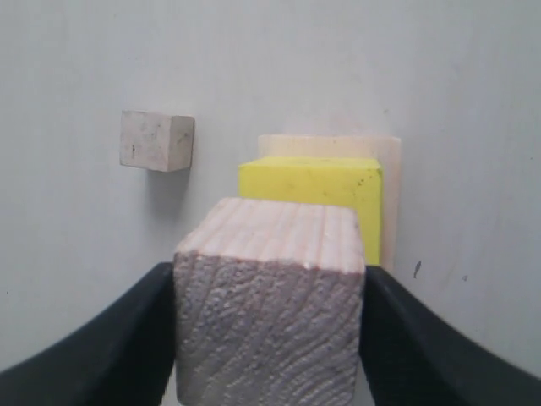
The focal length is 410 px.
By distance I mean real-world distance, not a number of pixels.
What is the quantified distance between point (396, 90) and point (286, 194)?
15.8cm

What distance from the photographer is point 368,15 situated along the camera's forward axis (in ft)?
0.94

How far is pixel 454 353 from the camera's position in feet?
0.24

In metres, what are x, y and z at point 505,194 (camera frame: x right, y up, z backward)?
(0.159, -0.007, -0.283)

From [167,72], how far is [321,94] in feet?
0.40

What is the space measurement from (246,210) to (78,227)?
276 millimetres

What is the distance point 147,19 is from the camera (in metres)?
0.32

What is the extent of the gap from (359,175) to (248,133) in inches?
6.39

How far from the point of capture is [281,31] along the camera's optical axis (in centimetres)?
30.1

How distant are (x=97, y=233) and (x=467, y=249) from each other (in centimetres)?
29.0

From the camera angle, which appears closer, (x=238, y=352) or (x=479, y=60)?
(x=238, y=352)

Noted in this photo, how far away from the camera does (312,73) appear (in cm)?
30.0

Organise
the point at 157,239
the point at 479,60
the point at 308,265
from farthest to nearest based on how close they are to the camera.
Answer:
1. the point at 157,239
2. the point at 479,60
3. the point at 308,265

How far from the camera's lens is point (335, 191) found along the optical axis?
168mm

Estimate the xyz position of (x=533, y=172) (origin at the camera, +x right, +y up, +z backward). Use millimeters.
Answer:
(175, 8, -278)

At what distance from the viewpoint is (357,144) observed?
8.86 inches

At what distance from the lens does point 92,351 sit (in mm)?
72

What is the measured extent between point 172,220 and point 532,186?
0.858 ft

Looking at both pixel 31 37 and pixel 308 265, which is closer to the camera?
pixel 308 265

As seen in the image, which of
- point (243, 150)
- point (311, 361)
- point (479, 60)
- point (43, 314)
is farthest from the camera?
point (43, 314)

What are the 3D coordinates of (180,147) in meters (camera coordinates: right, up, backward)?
(-0.065, 0.027, -0.306)

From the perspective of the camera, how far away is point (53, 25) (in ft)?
1.11

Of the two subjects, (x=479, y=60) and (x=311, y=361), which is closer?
(x=311, y=361)
